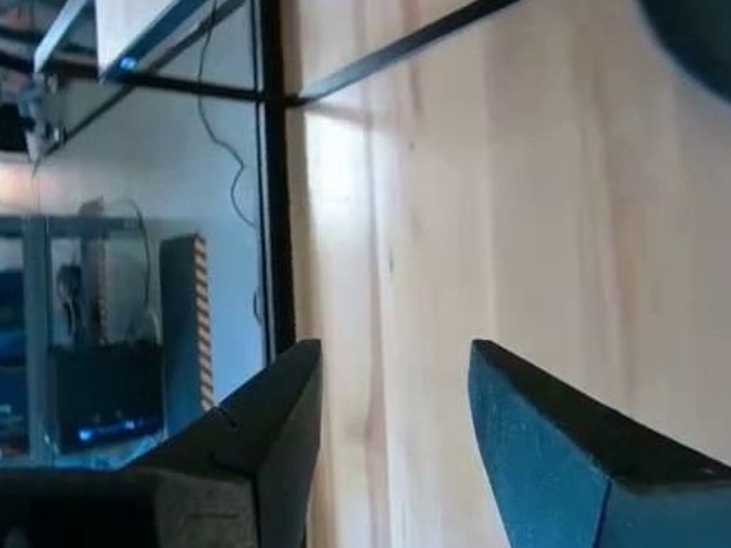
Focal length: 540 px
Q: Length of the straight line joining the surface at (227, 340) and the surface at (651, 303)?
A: It's about 2165 millimeters.
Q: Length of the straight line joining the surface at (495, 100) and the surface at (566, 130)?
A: It's about 46 millimeters.
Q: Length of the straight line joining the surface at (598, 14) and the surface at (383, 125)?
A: It's about 142 millimeters.
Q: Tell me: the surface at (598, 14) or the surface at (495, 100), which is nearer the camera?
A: The surface at (598, 14), by the look of it.
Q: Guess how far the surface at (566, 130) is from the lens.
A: It's roughly 259 millimeters from the lens.
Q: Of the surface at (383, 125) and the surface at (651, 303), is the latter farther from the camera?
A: No.
